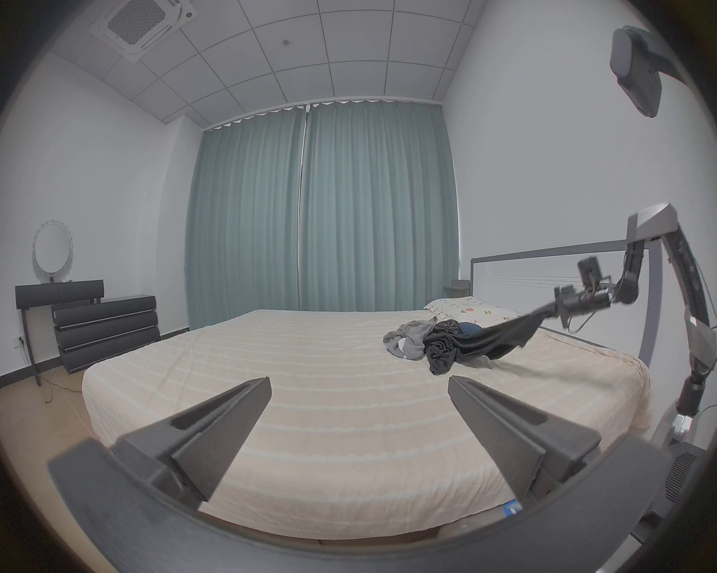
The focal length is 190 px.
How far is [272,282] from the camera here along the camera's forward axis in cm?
197.4

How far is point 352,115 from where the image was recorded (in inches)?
72.01

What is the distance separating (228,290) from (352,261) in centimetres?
148.7

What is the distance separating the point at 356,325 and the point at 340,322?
0.395 feet

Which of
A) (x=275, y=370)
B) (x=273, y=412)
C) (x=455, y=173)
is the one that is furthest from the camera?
(x=455, y=173)

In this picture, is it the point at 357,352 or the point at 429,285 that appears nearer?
the point at 357,352

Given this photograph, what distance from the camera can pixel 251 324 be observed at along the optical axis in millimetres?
1148

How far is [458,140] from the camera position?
161.1 cm

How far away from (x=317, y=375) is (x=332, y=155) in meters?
2.153

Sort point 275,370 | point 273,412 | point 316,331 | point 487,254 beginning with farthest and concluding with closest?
point 487,254, point 316,331, point 275,370, point 273,412

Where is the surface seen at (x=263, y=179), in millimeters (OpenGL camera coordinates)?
(-1067, 1221, -1905)

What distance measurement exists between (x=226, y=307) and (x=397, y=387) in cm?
225.7

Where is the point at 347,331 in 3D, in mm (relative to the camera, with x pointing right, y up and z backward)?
(-53, -249, -1051)

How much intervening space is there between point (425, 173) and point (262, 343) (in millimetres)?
2157

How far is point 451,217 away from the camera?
1878 millimetres

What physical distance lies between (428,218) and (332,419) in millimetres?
1985

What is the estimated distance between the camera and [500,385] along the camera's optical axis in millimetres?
435

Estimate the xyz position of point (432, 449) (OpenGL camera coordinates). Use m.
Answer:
(0.137, -0.297, -0.273)

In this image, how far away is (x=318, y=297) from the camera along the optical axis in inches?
77.58

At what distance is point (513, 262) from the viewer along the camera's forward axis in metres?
1.048

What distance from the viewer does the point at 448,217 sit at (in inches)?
74.02

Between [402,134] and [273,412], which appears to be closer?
[273,412]

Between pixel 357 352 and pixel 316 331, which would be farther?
pixel 316 331
